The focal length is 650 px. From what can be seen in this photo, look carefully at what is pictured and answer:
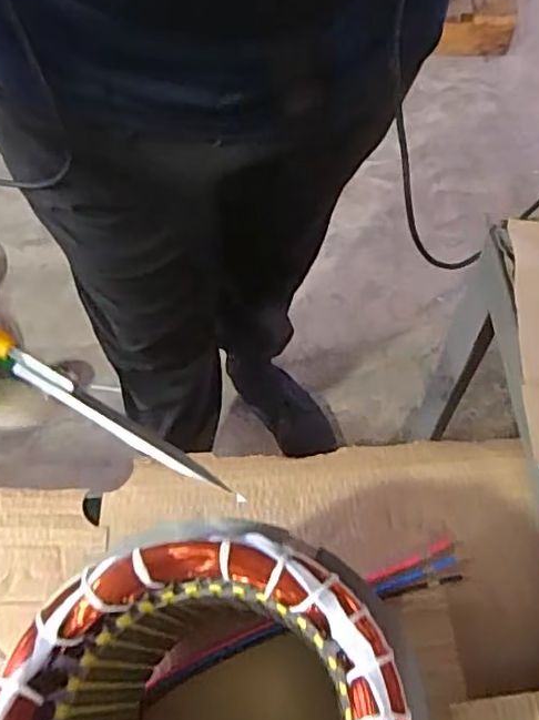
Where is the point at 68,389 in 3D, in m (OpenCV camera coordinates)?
(-0.072, 0.012, 0.245)

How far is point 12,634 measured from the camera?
0.376 meters

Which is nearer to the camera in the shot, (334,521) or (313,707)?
(313,707)

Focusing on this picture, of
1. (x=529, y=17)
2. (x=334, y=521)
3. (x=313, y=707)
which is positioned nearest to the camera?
(x=313, y=707)

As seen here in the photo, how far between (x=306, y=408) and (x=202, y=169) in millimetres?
732

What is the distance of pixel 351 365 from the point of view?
4.346 ft

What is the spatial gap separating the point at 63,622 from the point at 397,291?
1.236m

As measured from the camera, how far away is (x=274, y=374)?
1220 mm

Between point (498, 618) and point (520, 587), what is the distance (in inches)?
0.88

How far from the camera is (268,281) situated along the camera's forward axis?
0.786 metres

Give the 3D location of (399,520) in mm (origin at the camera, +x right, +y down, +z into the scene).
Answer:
(82, 101, 391)

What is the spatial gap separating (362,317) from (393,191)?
33.6cm

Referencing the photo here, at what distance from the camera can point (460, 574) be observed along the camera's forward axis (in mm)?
372

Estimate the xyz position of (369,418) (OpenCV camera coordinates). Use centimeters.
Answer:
(20.4, 12.1, 127.1)

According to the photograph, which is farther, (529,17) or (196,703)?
(529,17)

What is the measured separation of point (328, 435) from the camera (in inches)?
48.27

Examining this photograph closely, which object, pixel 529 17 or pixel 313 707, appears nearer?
pixel 313 707

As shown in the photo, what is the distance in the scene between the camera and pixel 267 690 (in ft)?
1.193

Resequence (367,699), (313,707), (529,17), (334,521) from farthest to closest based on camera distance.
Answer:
(529,17), (334,521), (313,707), (367,699)

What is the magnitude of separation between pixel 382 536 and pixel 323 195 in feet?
1.364

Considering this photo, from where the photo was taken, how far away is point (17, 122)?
50.2 cm

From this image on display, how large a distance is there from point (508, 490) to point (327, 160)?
356mm

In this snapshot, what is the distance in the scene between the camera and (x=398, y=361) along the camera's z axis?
132.6 centimetres
